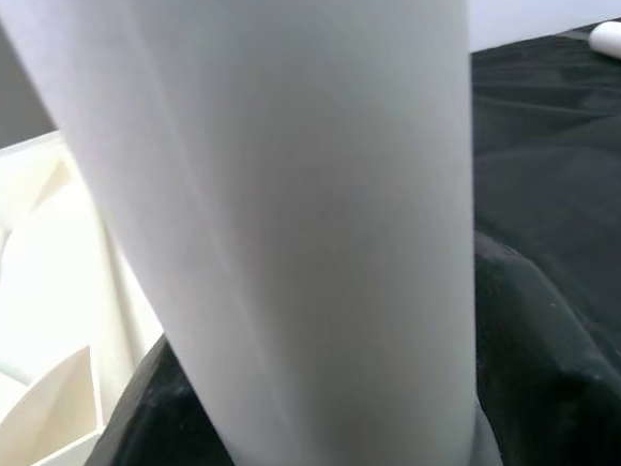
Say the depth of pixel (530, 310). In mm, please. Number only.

60

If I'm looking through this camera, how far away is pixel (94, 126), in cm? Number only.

5

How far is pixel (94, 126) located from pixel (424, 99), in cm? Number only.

4

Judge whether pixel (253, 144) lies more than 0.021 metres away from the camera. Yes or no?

yes

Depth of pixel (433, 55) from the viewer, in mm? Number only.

46

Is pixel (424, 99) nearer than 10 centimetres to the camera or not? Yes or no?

yes

